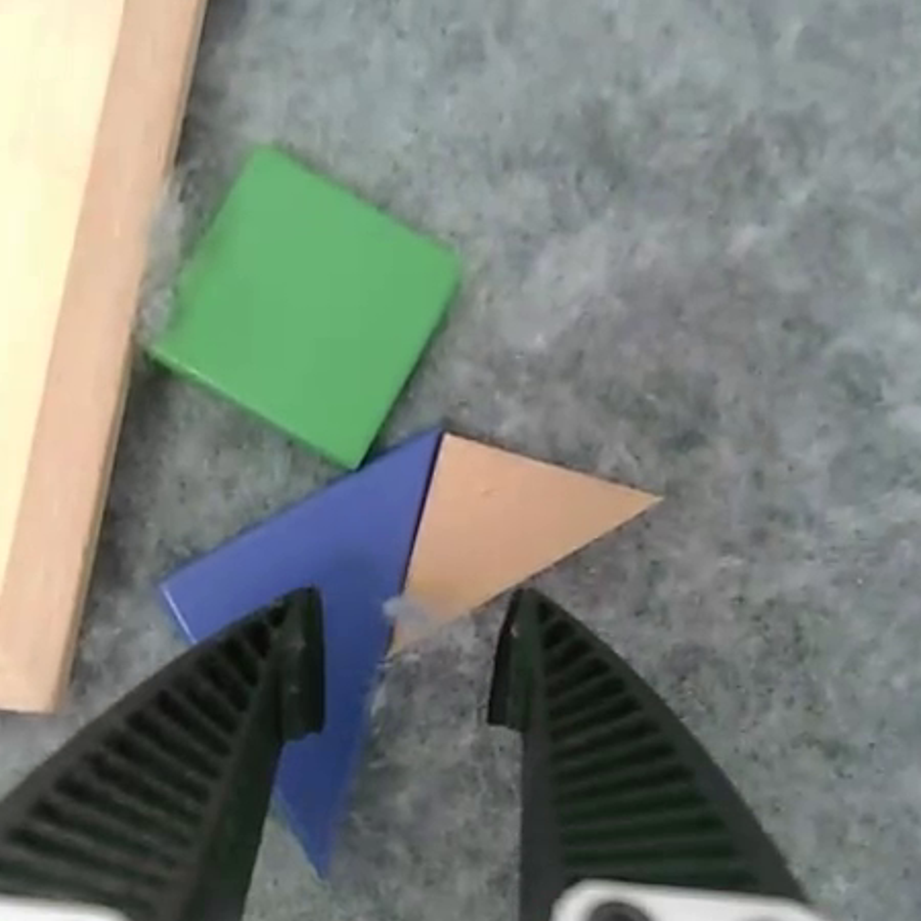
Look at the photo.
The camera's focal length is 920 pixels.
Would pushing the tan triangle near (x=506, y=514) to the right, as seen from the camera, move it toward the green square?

no

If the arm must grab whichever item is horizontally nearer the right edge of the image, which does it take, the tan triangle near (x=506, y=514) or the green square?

the tan triangle

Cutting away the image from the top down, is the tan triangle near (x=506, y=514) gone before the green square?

no

